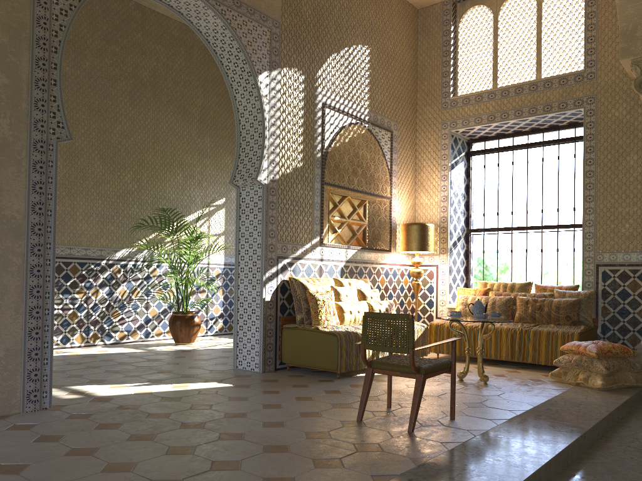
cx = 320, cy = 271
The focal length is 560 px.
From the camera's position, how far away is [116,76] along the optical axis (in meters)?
12.6

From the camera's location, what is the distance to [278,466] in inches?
180

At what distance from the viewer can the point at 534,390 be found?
316 inches

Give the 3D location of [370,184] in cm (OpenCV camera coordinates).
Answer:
(104, -182, 1157)

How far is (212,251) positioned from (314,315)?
5.09 m

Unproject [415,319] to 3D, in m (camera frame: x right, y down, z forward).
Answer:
(2.06, 1.04, 12.06)

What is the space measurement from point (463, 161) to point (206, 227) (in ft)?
22.0

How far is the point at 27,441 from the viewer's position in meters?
5.12

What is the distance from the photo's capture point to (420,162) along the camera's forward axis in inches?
511

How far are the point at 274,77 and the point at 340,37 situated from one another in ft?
7.29

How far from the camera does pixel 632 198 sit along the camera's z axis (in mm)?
10196

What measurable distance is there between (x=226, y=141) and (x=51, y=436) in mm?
11122

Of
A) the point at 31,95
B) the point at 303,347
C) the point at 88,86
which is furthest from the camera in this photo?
the point at 88,86

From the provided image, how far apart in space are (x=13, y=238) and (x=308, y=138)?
5.43 m

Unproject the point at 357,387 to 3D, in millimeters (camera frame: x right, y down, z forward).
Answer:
(519, 1680, 7997)

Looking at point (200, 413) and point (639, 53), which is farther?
point (639, 53)

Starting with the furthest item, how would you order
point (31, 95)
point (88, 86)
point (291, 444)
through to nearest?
point (88, 86) > point (31, 95) > point (291, 444)

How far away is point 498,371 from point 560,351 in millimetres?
1116

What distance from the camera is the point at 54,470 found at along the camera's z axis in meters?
4.38

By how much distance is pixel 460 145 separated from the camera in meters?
13.0

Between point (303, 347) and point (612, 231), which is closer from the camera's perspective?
point (303, 347)

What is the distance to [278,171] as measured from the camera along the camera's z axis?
9.39m

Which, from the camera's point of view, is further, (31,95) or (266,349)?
(266,349)
